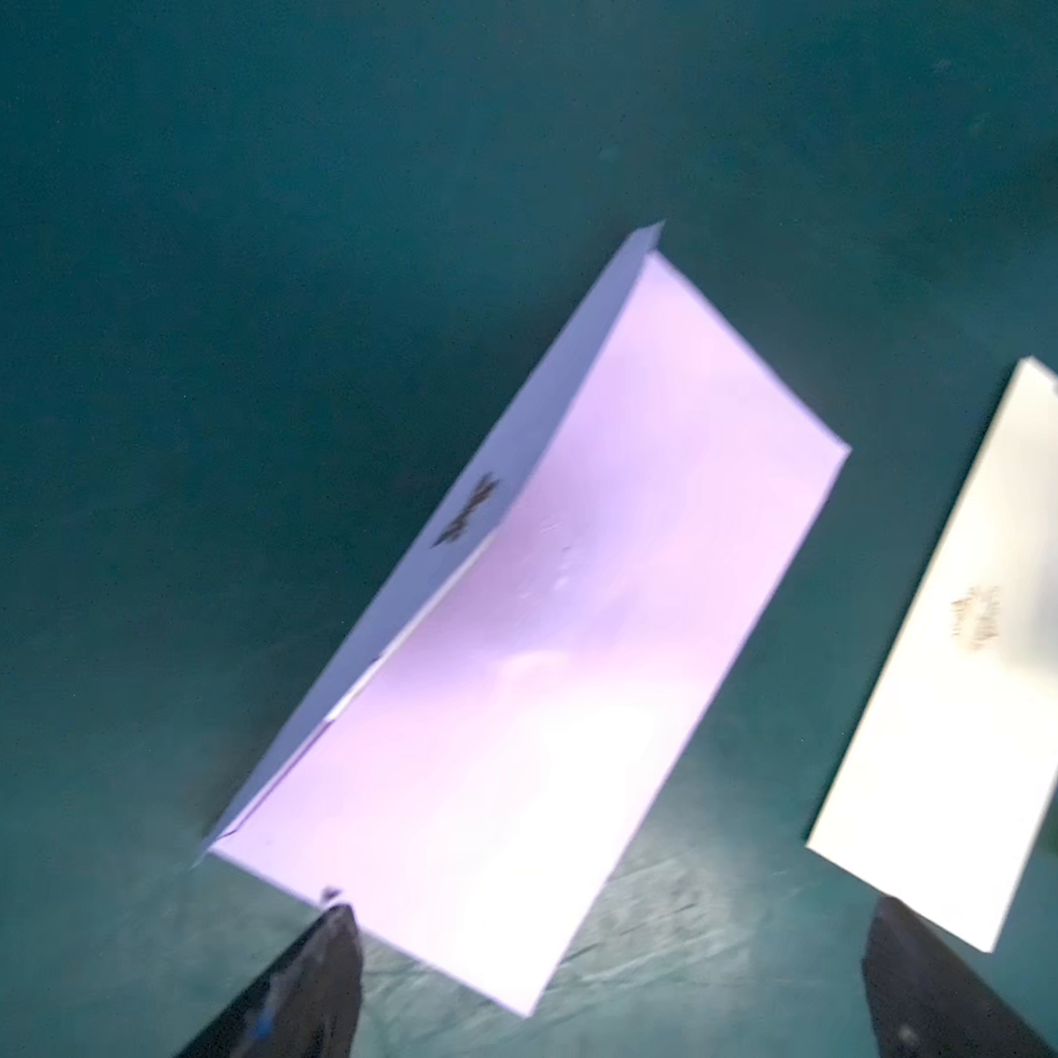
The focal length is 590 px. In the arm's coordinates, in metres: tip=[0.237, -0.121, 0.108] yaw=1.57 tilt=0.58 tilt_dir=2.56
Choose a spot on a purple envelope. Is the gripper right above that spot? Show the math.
Purple envelope: at (451, 787)
Spot straight below the gripper: (512, 738)
Offset right in the image: about -0.019 m
Offset up in the image: about -0.013 m
Image right, in the arm's axes = (cos(yaw), sin(yaw)) = (cos(1.57), sin(1.57)) = (0.001, 1.000)
Image up, in the arm's axes = (-sin(yaw), cos(yaw)) = (-1.000, 0.001)
Move = offset right * image right + offset up * image up = -0.019 * (0.001, 1.000) + (-0.013) * (-1.000, 0.001) = (0.013, -0.019) m
New position = tip + move = (0.237, -0.121) + (0.013, -0.019) = (0.250, -0.140) m
Distance to move = sqrt(0.013^2 + (-0.019)^2) = 0.023 m
Lined up (within 0.02 m)? 0.023 >= 0.02, so no
